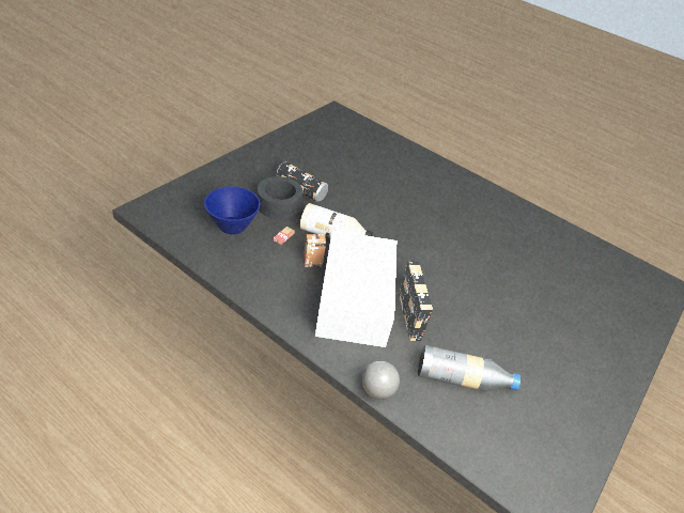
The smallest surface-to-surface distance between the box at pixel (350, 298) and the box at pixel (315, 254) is 0.9 centimeters.
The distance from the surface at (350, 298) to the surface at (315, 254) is 19.2 centimeters.
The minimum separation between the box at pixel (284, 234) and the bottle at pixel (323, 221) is 1.5 centimeters.
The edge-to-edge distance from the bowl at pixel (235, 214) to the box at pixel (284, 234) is 6.2 centimeters.
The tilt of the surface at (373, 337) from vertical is 0°.
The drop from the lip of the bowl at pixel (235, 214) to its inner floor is 6.6 centimeters.
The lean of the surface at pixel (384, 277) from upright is 90°.
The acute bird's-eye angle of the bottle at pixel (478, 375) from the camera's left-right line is 10°.
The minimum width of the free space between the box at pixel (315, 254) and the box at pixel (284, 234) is 6.6 centimeters.
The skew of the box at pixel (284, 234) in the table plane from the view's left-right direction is 58°.
